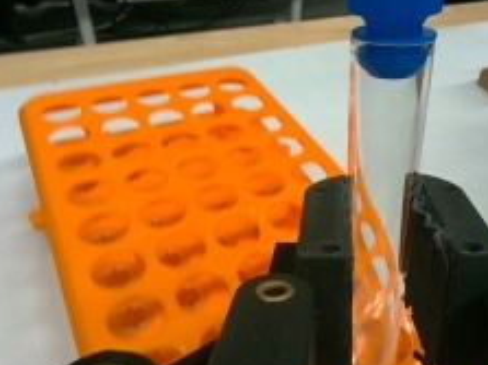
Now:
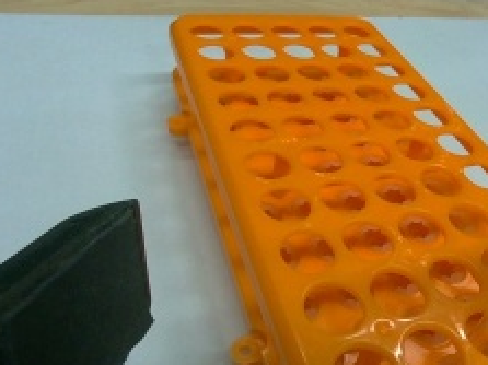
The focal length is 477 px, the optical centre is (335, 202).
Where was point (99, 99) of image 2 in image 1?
out of view
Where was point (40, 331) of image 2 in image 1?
on the gripper
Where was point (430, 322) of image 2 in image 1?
out of view
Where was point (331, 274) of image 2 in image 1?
out of view
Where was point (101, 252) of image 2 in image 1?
on the gripper
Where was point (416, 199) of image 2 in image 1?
hidden
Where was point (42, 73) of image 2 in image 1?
out of view
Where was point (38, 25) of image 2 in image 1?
out of view
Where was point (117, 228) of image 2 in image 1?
on the gripper
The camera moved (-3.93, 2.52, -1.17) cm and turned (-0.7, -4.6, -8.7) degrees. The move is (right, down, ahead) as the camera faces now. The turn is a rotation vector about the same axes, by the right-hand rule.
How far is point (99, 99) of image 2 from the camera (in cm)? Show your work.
Same point in image 1: out of view, so can't triangulate
Depth ≈ 27.4 cm
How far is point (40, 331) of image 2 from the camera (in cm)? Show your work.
Same point in image 1: it moves with the camera, so can't triangulate
Depth ≈ 6.0 cm
